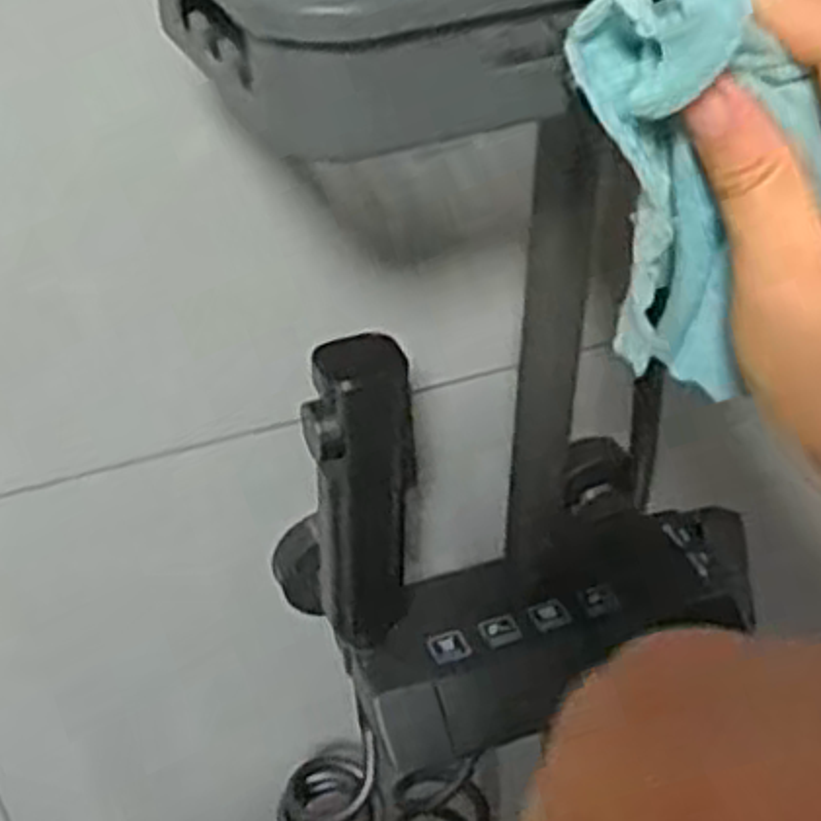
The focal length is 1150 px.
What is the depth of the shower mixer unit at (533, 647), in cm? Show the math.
Edges: (362, 706), (747, 546)
Physical size ≈ 19.5 cm
Size in the image = √((747 - 362)² + (706 - 546)²) = 417 px
Distance from the camera = focal length · physical size / size in the image = 1150 · 19.5 / 417 = 53.8 cm
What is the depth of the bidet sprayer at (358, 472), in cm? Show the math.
Edges: (352, 337), (374, 646)
Physical size ≈ 12.6 cm
Size in the image = √((374 - 352)² + (646 - 337)²) = 310 px
Distance from the camera = focal length · physical size / size in the image = 1150 · 12.6 / 310 = 46.7 cm
